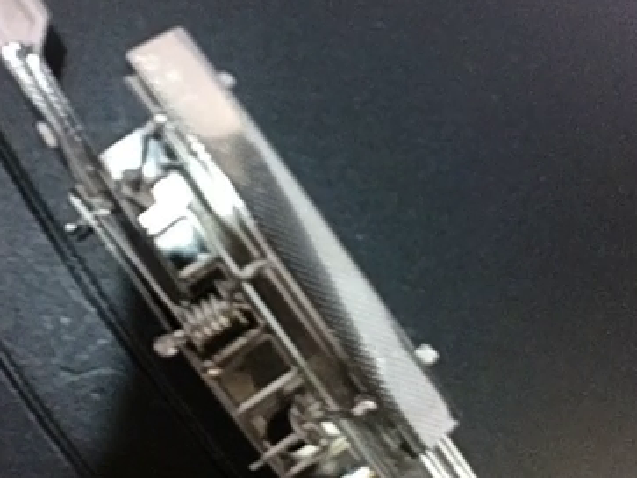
Say the depth of the spot at pixel (171, 368).
a. 45 mm
b. 10 mm
c. 21 mm
d. 98 mm
=> d.
whether the spot at pixel (153, 259) is farther from the viewer than the spot at pixel (636, 4)
a. No
b. Yes
=> a.
please estimate depth for the spot at pixel (93, 267)
a. 97 mm
b. 143 mm
=> a.
What's the straight distance from the spot at pixel (330, 398) over to the spot at pixel (292, 143)?
a. 28 mm
b. 45 mm
c. 10 mm
d. 17 mm
=> b.
Under 200 mm from the camera, the spot at pixel (330, 398)?
a. Yes
b. No
=> a.
please estimate depth for the spot at pixel (292, 143)
a. 106 mm
b. 52 mm
c. 26 mm
=> a.
